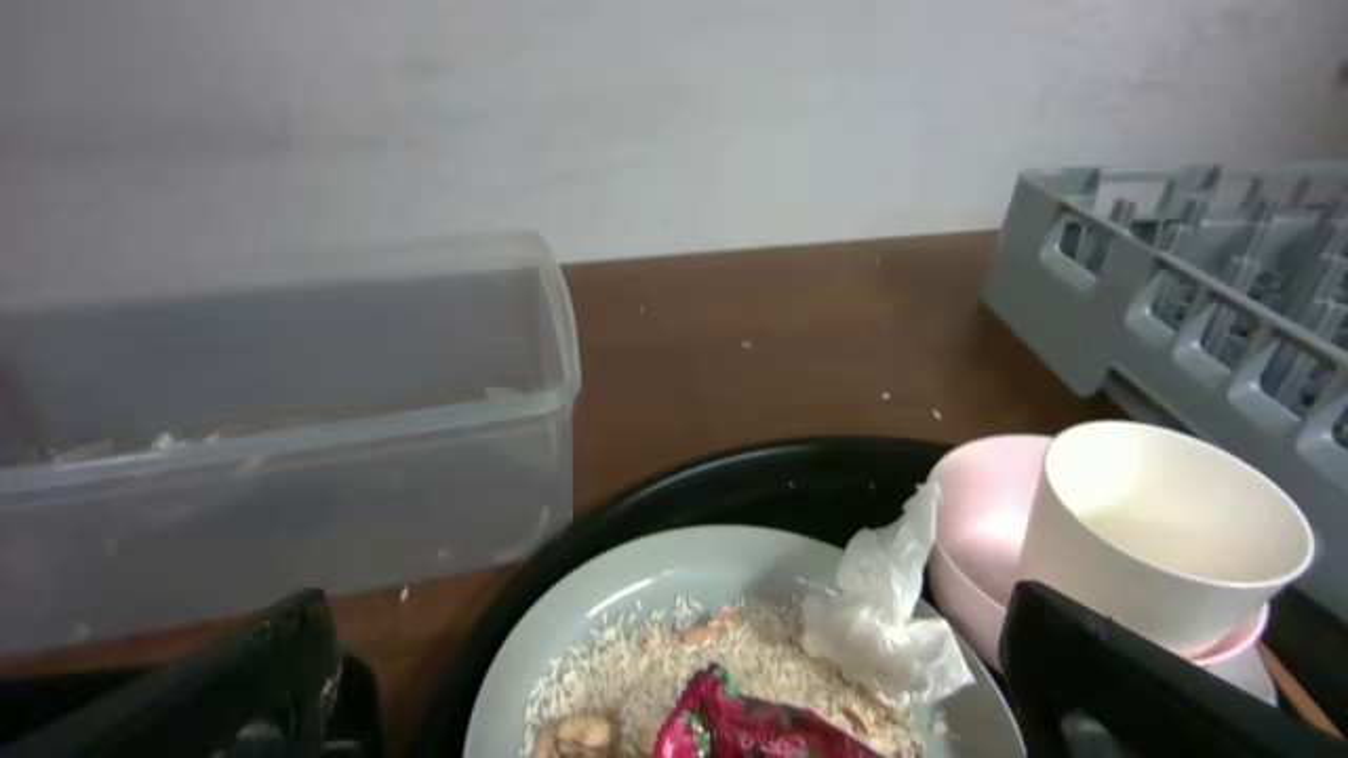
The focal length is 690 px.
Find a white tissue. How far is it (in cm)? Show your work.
Pixel: (891, 649)
Opposite edges: (865, 531), (895, 705)
Apparent size = √((895 - 865)² + (705 - 531)²) = 177 px
Real size ≈ 6.2 cm
Distance from the camera = focal length × real size / apparent size = 690 × 6.2 / 177 = 24.2 cm
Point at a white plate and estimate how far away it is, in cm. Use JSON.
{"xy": [712, 565], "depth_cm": 30.3}
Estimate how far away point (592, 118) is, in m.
0.558
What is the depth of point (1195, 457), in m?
0.248
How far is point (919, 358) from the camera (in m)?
0.479
